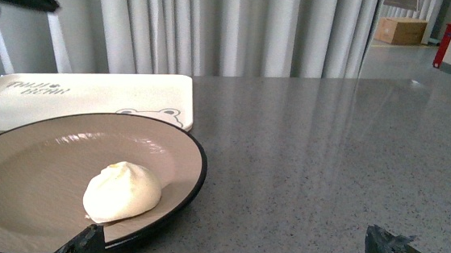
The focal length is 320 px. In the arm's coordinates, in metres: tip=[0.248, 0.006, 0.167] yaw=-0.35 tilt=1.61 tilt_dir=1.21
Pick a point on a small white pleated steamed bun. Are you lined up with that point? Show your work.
Small white pleated steamed bun: pixel (122, 191)
Where the gripper would land if it went straight down: below the image
Error right in the image ≈ -0.065 m
Error up in the image ≈ 0.117 m
Image right, in the arm's axes = (cos(yaw), sin(yaw)) = (cos(-0.35), sin(-0.35)) = (0.939, -0.343)
Image up, in the arm's axes = (-sin(yaw), cos(yaw)) = (0.343, 0.939)
Move = error right × image right + error up × image up = -0.065 × (0.939, -0.343) + 0.117 × (0.343, 0.939) = (-0.021, 0.132) m
Target = tip + move = (0.248, 0.006) + (-0.021, 0.132) = (0.227, 0.138) m
Length of the move = √((-0.021)² + 0.132²) = 0.134 m
Lined up (within 0.02 m)? 0.134 ≥ 0.02, so no
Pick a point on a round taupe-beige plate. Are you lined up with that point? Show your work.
Round taupe-beige plate: pixel (24, 180)
Where the gripper would land if it went straight down: below the image
Error right in the image ≈ -0.176 m
Error up in the image ≈ 0.183 m
Image right, in the arm's axes = (cos(yaw), sin(yaw)) = (cos(-0.35), sin(-0.35)) = (0.939, -0.343)
Image up, in the arm's axes = (-sin(yaw), cos(yaw)) = (0.343, 0.939)
Move = error right × image right + error up × image up = -0.176 × (0.939, -0.343) + 0.183 × (0.343, 0.939) = (-0.102, 0.232) m
Target = tip + move = (0.248, 0.006) + (-0.102, 0.232) = (0.146, 0.238) m
Length of the move = √((-0.102)² + 0.232²) = 0.253 m
Lined up (within 0.02 m)? 0.253 ≥ 0.02, so no
